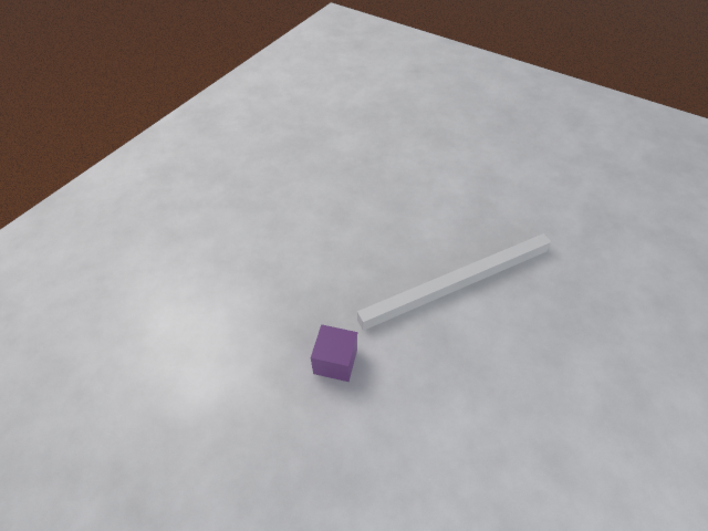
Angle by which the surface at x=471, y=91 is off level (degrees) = 0
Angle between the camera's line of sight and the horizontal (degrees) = 53
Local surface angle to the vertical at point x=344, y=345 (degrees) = 90
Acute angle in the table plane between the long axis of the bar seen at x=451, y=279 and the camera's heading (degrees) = 65
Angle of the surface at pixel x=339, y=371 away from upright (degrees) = 0
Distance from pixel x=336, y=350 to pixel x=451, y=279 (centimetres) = 18
